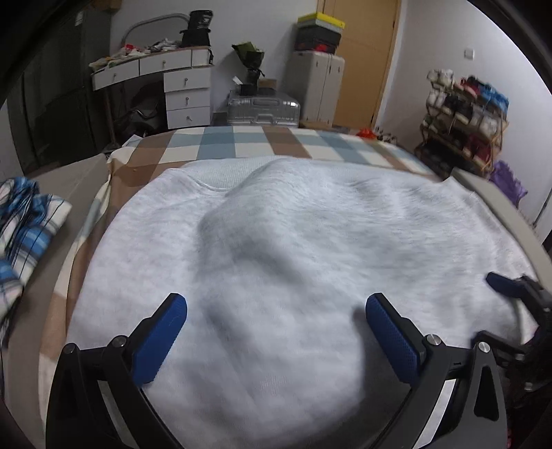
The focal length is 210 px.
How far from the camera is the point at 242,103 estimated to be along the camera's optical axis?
110.4cm

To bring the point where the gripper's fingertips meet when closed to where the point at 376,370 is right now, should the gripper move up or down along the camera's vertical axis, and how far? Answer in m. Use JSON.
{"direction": "down", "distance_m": 0.029}

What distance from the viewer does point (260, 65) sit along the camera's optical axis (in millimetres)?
1380

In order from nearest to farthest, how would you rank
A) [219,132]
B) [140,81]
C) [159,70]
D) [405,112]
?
[219,132], [159,70], [140,81], [405,112]

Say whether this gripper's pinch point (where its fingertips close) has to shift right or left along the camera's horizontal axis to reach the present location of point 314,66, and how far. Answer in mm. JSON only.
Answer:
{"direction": "right", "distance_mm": 269}

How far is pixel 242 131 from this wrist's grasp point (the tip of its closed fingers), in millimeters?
359

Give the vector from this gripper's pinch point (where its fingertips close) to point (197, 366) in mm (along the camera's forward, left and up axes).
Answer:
(-54, 35, -23)

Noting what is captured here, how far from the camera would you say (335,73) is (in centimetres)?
117.8

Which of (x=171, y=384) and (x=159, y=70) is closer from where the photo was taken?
(x=171, y=384)

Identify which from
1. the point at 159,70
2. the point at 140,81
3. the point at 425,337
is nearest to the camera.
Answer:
the point at 425,337

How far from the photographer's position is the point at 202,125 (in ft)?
4.425

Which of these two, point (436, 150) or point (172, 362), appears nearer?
point (172, 362)

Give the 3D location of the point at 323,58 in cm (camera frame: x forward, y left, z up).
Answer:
(107.8, -33.8, 124.3)

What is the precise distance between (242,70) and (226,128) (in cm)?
149.3

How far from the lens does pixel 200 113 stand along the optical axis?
1.268 metres

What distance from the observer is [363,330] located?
9.3 centimetres

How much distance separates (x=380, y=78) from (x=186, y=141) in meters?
2.249

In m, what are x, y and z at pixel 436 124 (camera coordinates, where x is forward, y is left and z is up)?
(1.030, -1.150, 0.790)

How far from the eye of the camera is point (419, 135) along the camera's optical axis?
4.695ft

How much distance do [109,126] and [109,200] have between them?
1698 mm

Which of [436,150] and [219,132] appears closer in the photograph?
[219,132]

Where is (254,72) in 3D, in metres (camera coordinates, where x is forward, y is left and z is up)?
(1.312, 0.168, 1.288)

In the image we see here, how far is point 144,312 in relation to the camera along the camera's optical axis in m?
0.091

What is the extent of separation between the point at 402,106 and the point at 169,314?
2323mm

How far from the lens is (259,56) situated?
1186 mm

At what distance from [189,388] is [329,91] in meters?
1.722
